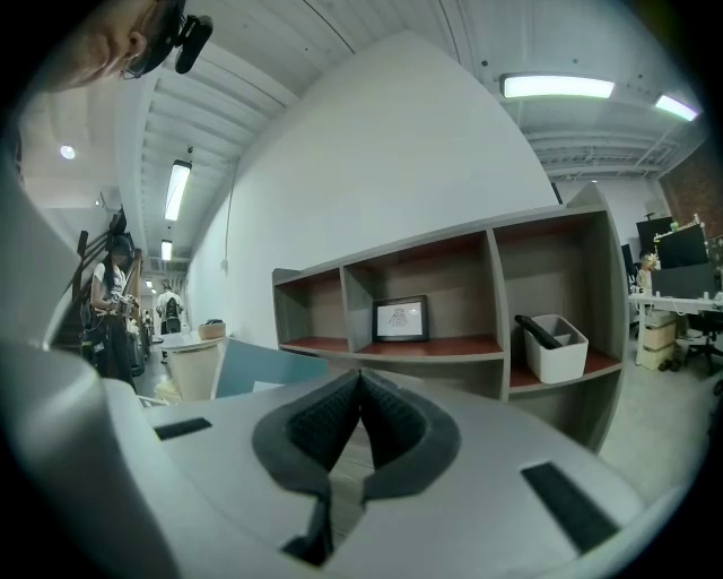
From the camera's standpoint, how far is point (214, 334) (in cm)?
80.1

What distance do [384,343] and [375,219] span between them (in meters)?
0.36

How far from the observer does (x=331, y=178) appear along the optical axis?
0.60 m

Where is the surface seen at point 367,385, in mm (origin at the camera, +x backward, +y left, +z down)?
(-94, -3, 59)

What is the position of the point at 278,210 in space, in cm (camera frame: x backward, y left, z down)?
(-78.8, 43.3, -39.4)

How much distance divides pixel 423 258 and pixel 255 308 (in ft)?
3.03

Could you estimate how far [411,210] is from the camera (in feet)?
1.45

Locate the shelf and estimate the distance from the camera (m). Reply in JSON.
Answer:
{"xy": [452, 340], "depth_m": 0.341}

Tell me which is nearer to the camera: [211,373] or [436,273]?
[436,273]

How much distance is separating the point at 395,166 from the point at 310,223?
38.8 cm

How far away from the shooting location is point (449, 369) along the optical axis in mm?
372

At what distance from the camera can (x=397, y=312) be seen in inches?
17.04

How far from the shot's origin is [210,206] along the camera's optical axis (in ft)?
5.86

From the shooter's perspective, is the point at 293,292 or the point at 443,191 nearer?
the point at 443,191

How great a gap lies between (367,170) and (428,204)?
258mm

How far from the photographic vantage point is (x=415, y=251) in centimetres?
34.2

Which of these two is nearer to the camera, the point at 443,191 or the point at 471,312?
the point at 471,312

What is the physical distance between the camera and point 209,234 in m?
1.66
